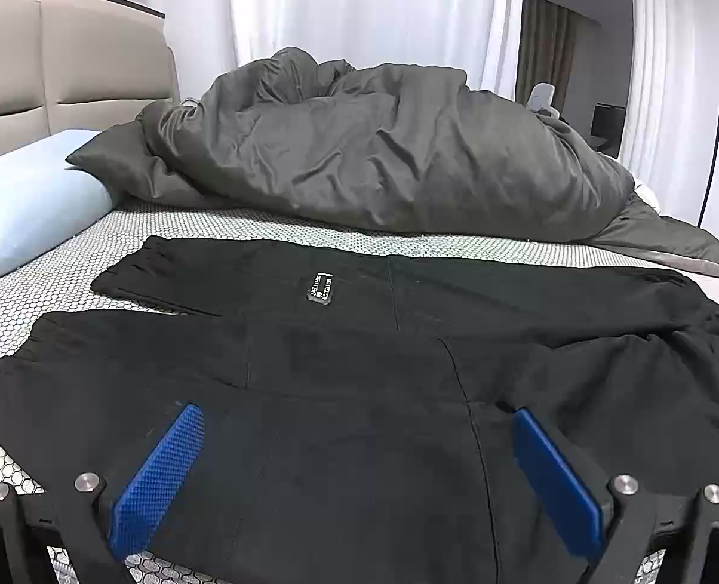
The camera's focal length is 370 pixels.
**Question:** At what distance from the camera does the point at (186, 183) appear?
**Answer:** 63.1 cm

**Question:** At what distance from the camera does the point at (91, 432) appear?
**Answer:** 15.9 cm

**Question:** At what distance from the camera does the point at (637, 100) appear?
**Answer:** 180.6 cm

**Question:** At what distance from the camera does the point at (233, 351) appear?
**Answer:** 25.2 cm

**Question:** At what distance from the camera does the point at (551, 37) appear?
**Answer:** 311.4 cm

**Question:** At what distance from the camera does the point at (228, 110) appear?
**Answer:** 68.2 cm

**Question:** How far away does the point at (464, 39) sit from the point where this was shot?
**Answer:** 167.9 cm

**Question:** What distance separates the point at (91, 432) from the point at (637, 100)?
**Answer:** 309.7 cm

